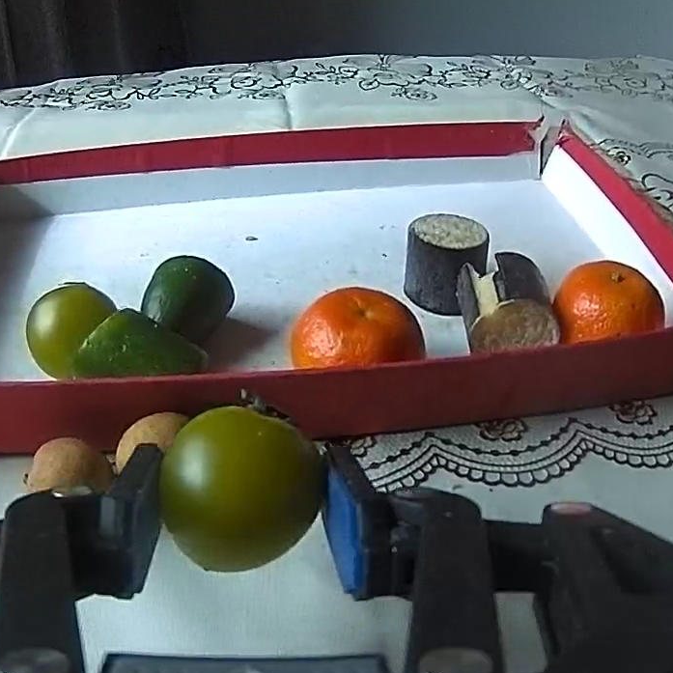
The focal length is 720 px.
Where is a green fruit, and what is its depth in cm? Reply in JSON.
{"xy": [241, 483], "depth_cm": 12.9}
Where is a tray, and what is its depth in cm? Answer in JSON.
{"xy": [300, 216], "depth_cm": 35.1}
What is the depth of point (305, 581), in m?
0.18
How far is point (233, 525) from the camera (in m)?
0.13
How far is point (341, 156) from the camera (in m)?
0.37
